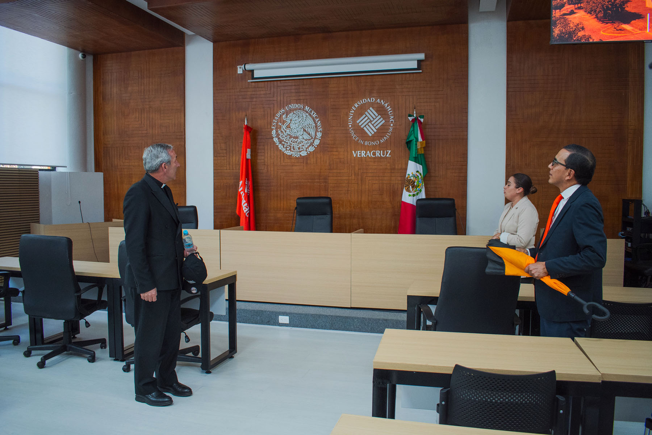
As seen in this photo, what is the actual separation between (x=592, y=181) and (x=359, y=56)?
3.37 metres

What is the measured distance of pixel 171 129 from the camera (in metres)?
6.55

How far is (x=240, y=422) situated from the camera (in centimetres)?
256

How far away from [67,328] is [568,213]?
3717mm

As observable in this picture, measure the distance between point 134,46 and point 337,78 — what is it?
315 cm

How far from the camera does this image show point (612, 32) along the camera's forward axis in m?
2.85

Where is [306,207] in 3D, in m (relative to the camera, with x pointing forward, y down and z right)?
(5.34, -0.13, -0.24)

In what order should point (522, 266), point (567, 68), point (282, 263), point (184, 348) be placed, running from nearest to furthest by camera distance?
point (522, 266) < point (184, 348) < point (282, 263) < point (567, 68)

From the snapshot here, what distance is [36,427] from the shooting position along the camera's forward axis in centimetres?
250

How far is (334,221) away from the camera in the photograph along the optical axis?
19.8ft

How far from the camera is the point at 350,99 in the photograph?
5.87 m

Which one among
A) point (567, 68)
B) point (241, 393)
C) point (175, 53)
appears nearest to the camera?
point (241, 393)

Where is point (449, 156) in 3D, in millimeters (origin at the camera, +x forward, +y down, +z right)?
(5617, -790, 1611)

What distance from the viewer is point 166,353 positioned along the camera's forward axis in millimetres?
2869

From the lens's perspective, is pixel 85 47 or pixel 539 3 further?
pixel 85 47

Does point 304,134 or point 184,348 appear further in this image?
point 304,134

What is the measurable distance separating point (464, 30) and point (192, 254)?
4550mm

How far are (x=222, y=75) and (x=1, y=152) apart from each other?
3059 mm

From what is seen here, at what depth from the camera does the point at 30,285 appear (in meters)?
3.36

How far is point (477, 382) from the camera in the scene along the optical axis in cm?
139

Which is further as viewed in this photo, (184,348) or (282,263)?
(282,263)

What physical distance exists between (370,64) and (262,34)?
5.17 ft

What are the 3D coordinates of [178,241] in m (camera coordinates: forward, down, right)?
(2.77, 0.15, -0.94)
